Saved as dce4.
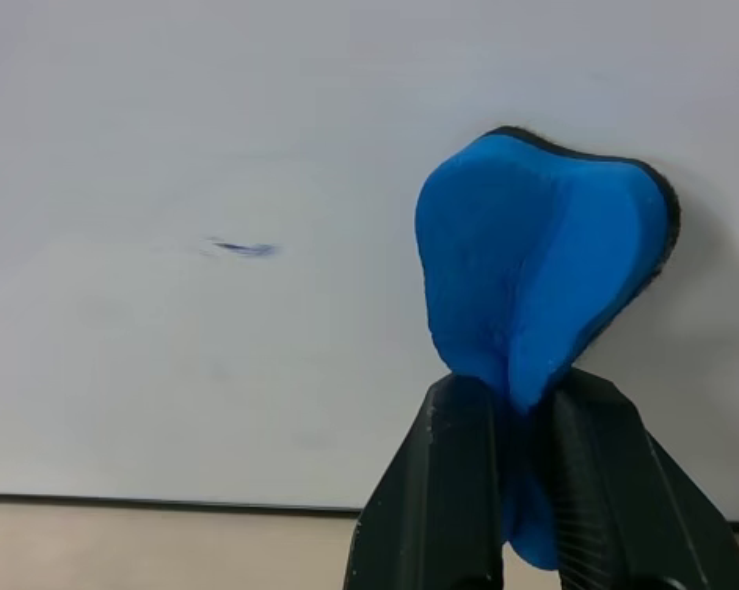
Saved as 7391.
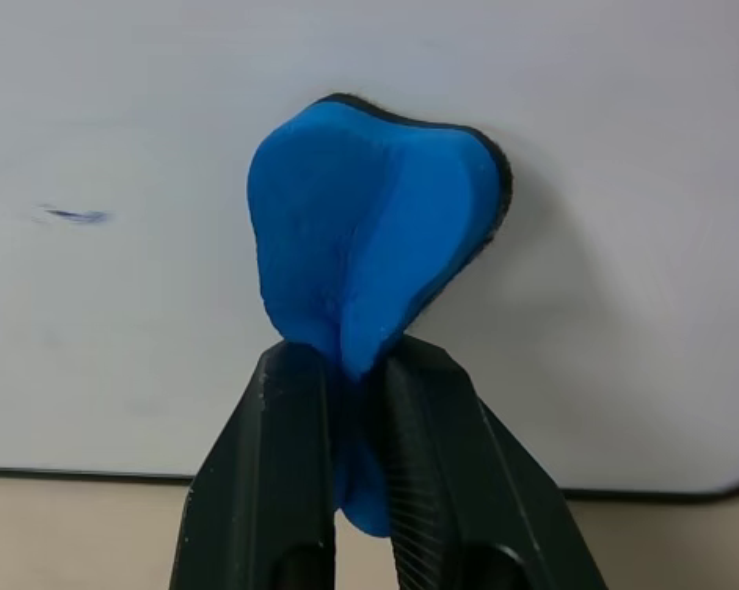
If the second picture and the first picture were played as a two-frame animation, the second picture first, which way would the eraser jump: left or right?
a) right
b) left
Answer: a) right
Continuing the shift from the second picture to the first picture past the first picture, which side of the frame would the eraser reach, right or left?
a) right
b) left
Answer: a) right
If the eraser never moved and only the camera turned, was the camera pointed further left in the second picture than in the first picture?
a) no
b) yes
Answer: a) no
